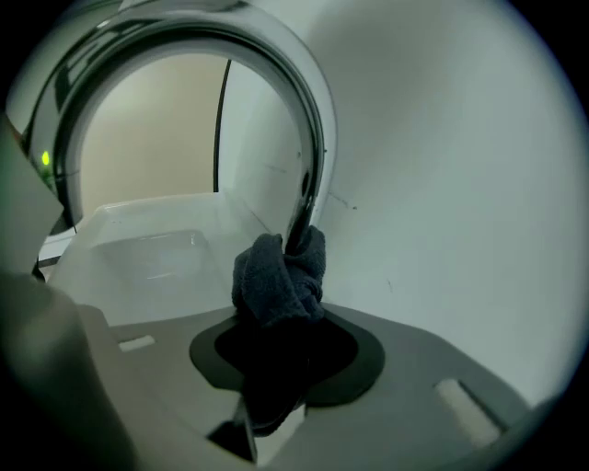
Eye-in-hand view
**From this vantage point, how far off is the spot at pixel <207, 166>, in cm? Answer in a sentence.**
Looking through the camera, the spot at pixel <207, 166> is about 64.6 centimeters away.

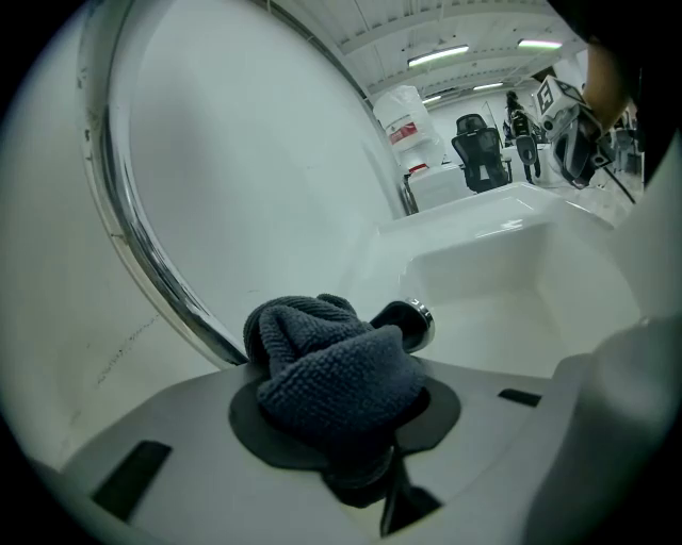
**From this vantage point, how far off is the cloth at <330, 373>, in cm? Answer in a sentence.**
Looking through the camera, the cloth at <330, 373> is about 5.6 centimeters away.

